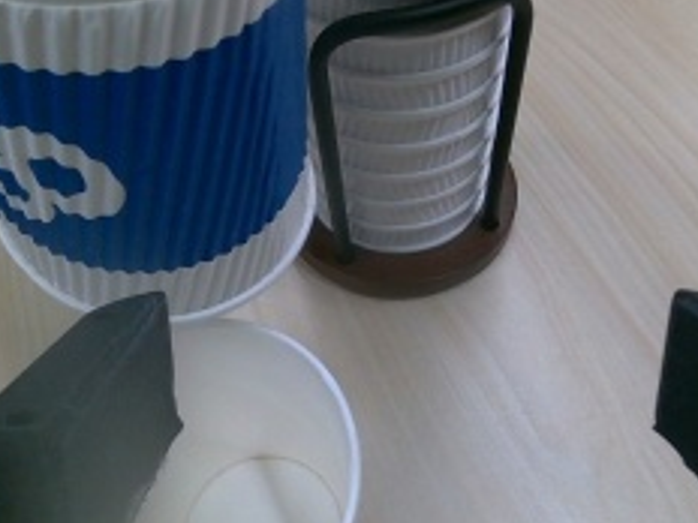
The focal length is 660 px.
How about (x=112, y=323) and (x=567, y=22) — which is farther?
(x=567, y=22)

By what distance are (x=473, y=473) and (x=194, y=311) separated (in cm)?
13.8

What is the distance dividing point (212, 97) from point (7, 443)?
59 mm

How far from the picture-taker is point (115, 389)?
7.6 centimetres

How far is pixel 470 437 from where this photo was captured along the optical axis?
0.798 ft

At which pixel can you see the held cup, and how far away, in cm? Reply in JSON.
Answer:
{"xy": [124, 121], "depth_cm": 9.9}

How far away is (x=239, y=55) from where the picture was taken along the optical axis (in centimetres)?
10.0

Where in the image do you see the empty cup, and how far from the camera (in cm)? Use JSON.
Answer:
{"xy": [233, 521], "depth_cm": 23.3}

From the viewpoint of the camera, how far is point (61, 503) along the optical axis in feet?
0.215

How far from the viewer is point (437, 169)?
237 mm

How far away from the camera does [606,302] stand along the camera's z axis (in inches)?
10.64

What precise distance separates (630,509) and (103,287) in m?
0.192

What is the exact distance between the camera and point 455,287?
28.0 centimetres

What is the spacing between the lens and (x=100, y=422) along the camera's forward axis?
7.2 cm

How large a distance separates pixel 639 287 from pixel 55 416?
257mm

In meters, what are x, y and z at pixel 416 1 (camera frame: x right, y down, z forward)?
(0.019, -0.071, 0.180)

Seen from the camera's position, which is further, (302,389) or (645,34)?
(645,34)

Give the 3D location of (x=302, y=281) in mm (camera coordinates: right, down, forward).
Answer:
(-20, 9, 288)

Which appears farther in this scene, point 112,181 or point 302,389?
point 302,389
